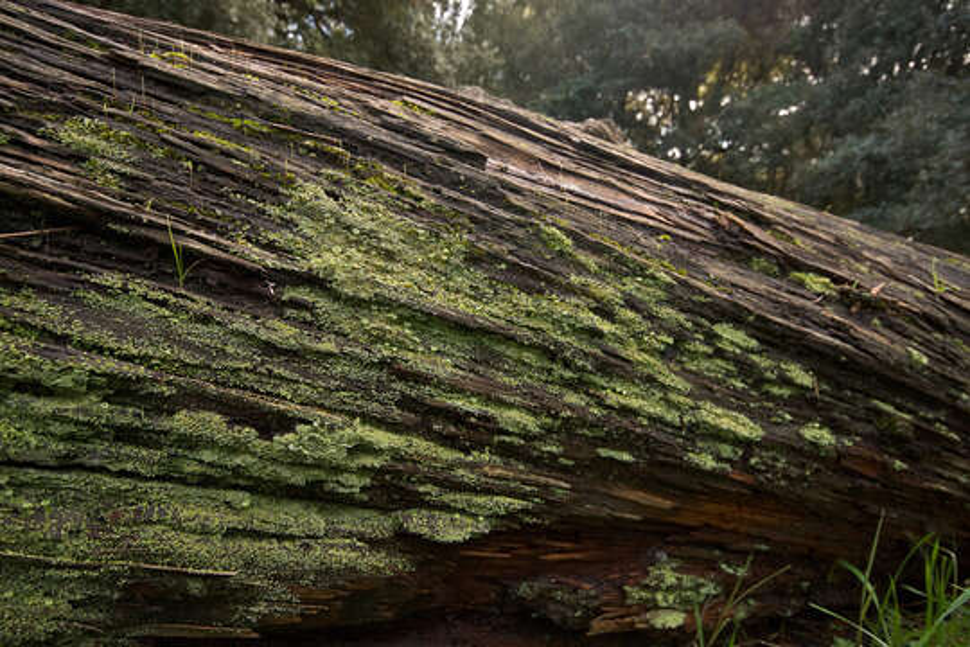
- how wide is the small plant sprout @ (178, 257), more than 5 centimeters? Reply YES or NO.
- NO.
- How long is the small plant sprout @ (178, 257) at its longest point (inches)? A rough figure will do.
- Approx. 2 inches.
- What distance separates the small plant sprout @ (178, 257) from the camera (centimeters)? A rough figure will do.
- Approx. 44 centimeters.
